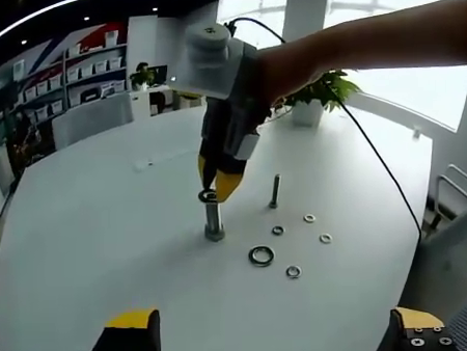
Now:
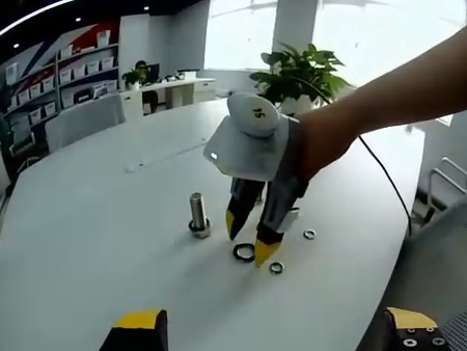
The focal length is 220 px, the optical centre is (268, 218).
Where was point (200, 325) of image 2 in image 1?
[212, 330]
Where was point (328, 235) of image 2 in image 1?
[343, 239]
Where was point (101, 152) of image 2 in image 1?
[107, 149]
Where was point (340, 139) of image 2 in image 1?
moved
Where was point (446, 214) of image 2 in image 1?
[459, 220]
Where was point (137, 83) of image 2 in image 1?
[145, 84]
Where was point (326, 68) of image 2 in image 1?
[337, 72]
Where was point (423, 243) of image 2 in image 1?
[437, 249]
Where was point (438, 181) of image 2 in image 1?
[445, 187]
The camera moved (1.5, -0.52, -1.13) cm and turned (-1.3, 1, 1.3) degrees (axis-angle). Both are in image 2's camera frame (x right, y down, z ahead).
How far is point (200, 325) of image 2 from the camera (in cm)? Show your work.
In image 1: (212, 330)
Lens distortion: too large to triangulate
Depth by eye ≈ 20.9 cm
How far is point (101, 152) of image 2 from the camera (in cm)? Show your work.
In image 1: (107, 149)
Lens distortion: too large to triangulate
Depth by eye ≈ 56.1 cm
